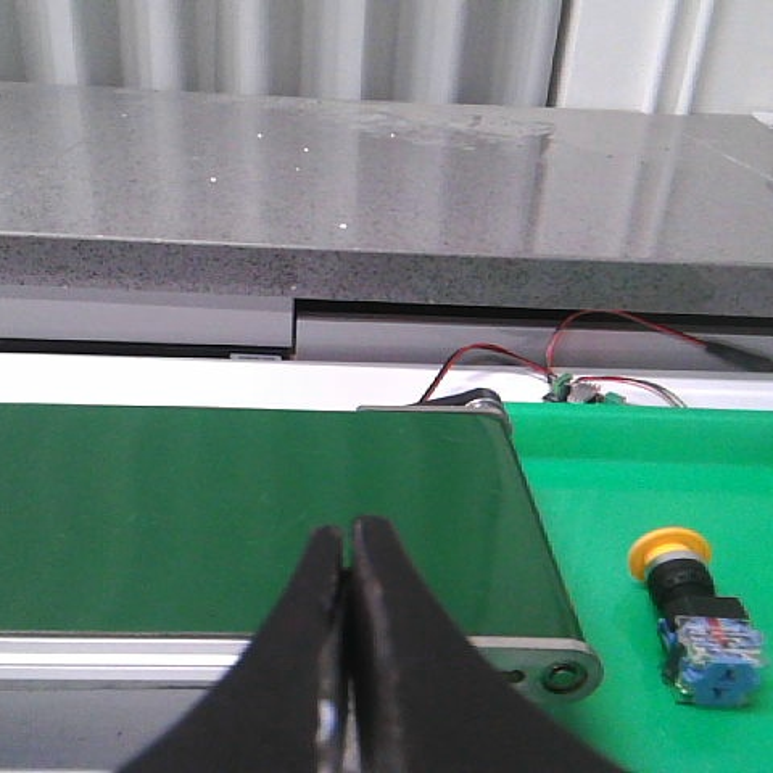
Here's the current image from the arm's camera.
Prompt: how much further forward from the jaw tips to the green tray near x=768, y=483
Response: around 32.5 centimeters

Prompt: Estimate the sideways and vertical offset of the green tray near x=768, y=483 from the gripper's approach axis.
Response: right: 24.8 centimeters, down: 16.1 centimeters

